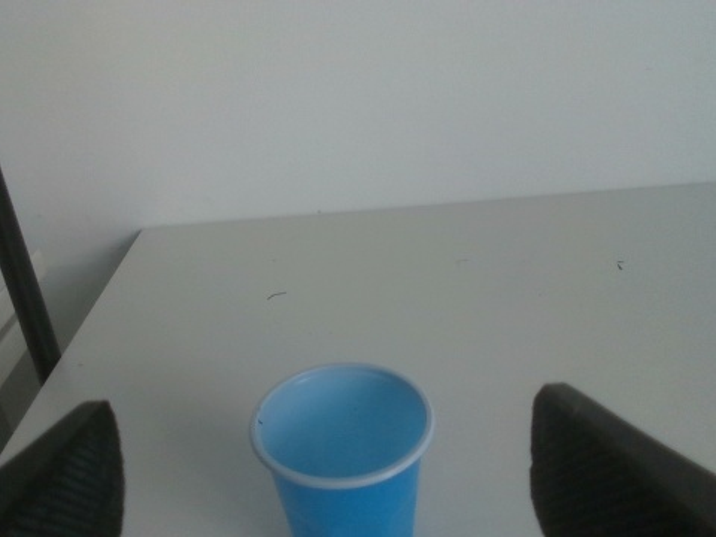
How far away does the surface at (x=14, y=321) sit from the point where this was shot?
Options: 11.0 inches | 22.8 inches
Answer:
22.8 inches
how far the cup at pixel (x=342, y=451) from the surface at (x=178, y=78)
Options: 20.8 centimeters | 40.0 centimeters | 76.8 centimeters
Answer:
40.0 centimeters
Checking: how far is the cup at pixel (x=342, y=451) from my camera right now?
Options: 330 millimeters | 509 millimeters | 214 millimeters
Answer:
330 millimeters
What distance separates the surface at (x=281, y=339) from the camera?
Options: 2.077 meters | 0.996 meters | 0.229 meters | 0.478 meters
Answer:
0.478 meters
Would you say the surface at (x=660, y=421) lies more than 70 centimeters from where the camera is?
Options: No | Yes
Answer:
No
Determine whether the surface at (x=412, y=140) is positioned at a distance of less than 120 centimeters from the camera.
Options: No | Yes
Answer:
Yes
